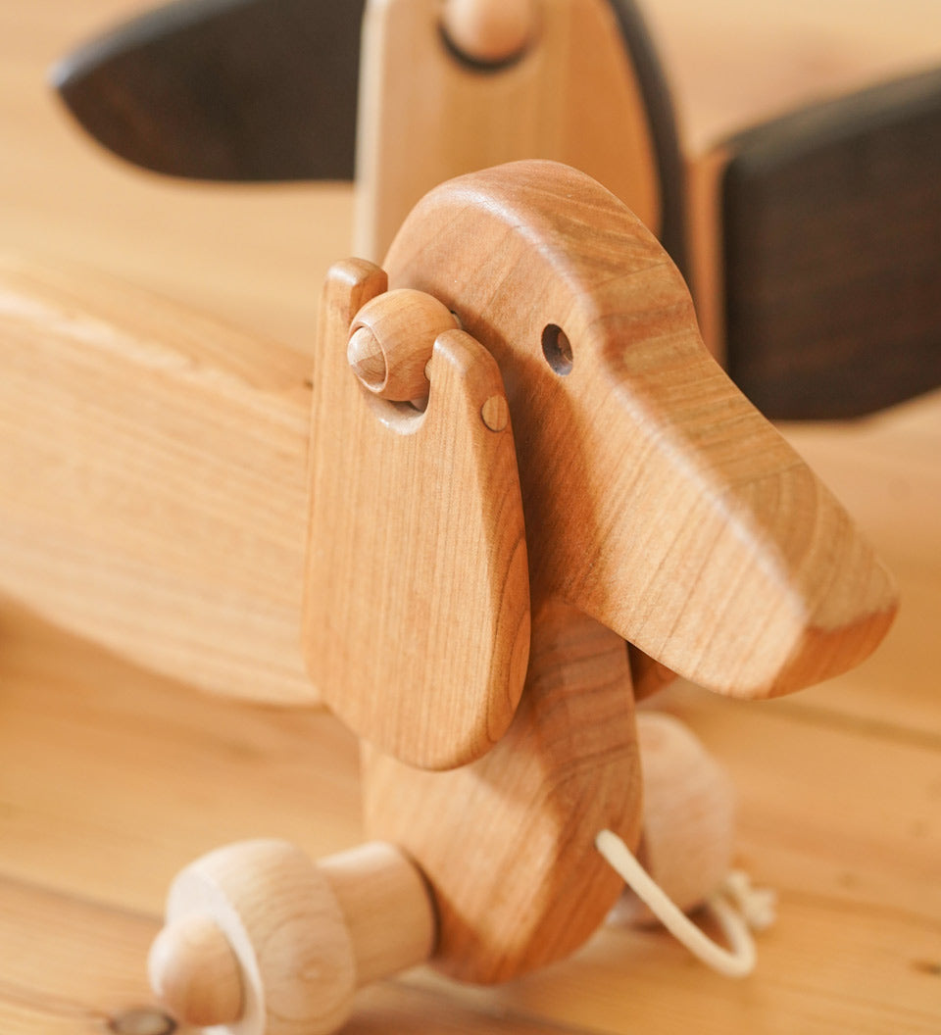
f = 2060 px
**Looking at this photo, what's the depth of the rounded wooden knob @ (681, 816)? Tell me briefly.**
Maybe 32.9 centimetres.

